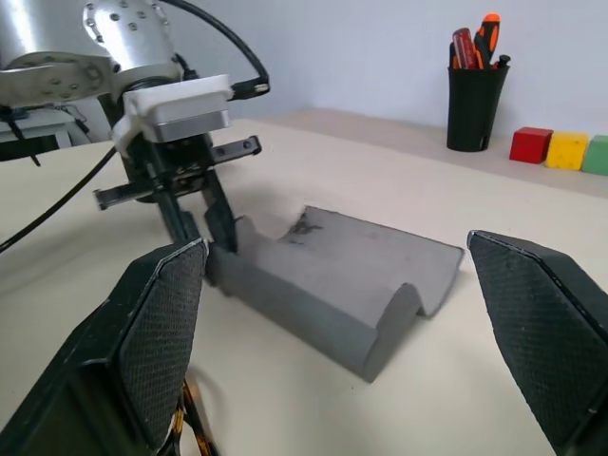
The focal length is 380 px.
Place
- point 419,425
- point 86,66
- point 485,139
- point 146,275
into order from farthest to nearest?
point 485,139 > point 86,66 > point 419,425 > point 146,275

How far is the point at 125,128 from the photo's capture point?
23.3 centimetres

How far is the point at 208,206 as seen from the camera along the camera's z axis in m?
0.284

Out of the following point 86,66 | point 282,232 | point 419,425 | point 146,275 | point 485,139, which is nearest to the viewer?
point 146,275

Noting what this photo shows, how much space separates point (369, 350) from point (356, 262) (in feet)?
0.331

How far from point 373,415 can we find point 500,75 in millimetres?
512

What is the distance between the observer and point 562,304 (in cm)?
6.5

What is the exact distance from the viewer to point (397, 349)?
0.691 ft

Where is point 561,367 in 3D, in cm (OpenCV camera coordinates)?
(4.6, 2.5, 6.6)

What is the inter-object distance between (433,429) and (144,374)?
149 millimetres

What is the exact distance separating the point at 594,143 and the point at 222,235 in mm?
466

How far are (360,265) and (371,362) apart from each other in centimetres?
9.7

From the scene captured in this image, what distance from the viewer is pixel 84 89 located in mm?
240

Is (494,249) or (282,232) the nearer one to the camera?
(494,249)

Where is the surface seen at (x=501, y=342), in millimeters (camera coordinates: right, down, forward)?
(46, 27, 87)

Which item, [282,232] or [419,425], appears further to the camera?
[282,232]

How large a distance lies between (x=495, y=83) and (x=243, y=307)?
1.582ft

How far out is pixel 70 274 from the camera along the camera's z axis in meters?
0.290

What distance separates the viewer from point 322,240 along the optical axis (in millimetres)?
314

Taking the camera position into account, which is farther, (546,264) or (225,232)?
(225,232)

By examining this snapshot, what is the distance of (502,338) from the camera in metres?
0.087

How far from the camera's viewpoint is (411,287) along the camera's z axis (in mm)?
208

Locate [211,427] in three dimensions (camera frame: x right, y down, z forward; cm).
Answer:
(-4.3, 9.4, 17.3)
